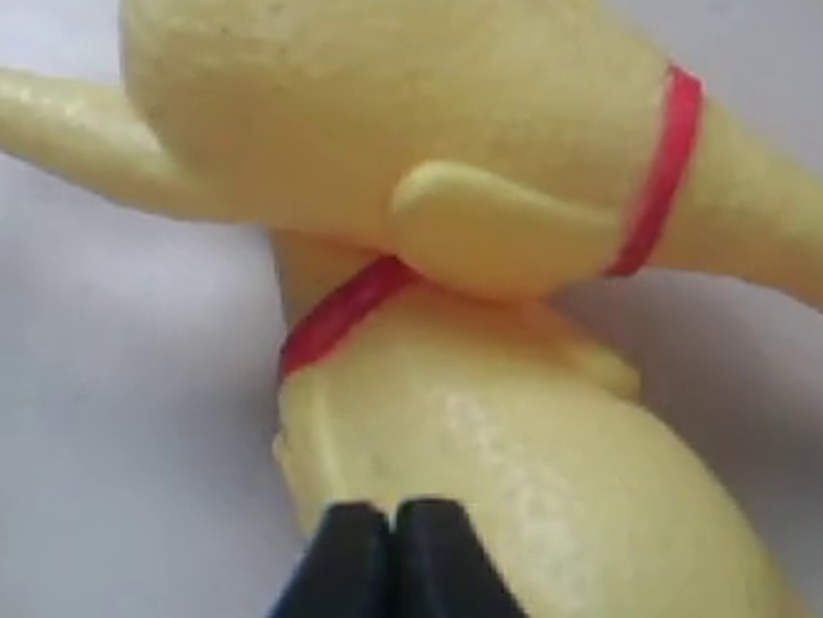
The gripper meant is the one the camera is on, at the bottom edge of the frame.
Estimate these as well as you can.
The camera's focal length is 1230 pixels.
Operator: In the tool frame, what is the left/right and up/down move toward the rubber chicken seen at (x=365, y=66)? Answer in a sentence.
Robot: The gripper should go 0.003 m left and 0.026 m up.
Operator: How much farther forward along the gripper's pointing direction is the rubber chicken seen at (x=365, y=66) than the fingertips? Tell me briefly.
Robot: Estimated 0.129 m.
